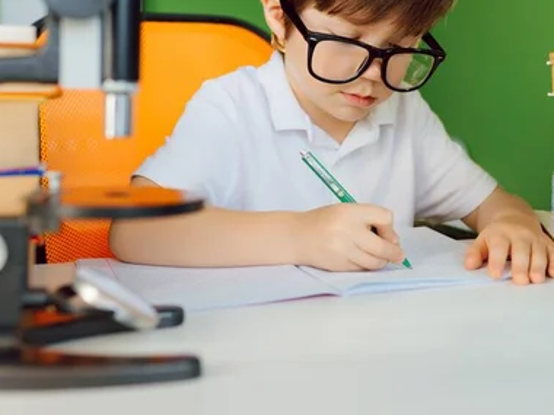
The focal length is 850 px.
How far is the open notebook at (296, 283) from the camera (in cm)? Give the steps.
Edges: (77, 262), (493, 281)
Real size ≈ 31.8 cm
Apparent size = sqrt((493 - 77)^2 + (281 - 262)^2) = 416 px
Distance from the camera = focal length * real size / apparent size = 850 * 31.8 / 416 = 65.0 cm
